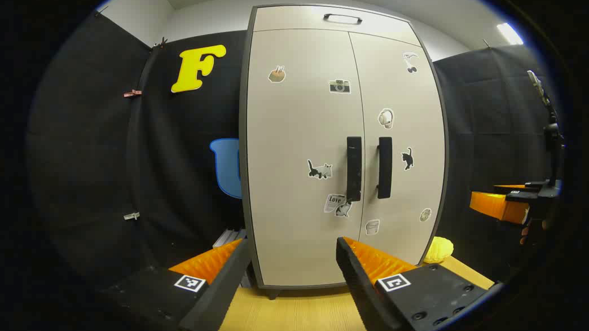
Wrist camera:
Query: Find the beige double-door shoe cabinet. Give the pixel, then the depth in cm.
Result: (299, 177), 37.6 cm
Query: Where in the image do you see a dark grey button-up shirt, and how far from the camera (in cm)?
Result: I don't see the dark grey button-up shirt anywhere in the frame.
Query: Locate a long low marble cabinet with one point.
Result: I don't see any long low marble cabinet in this image.
